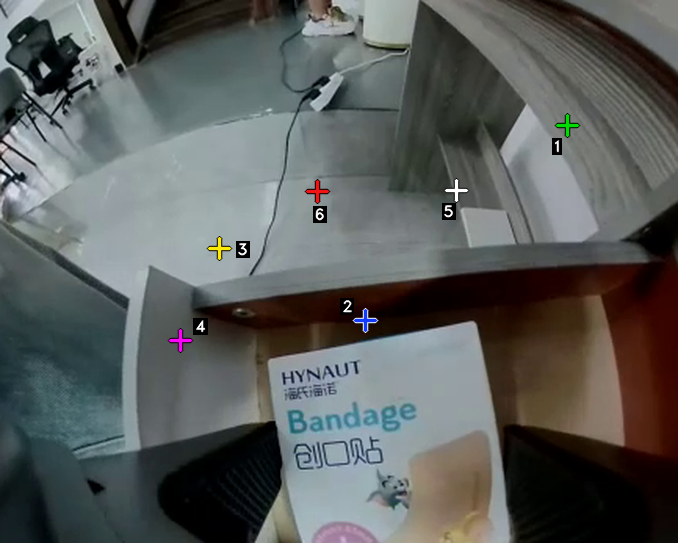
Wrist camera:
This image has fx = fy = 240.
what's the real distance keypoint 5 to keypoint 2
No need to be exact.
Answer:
~55 centimeters.
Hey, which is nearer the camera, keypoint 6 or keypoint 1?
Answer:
Keypoint 1.
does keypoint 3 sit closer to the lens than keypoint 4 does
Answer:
No.
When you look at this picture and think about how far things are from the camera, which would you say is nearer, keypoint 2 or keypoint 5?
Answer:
Keypoint 2.
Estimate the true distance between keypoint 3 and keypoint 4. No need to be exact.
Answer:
~91 centimeters.
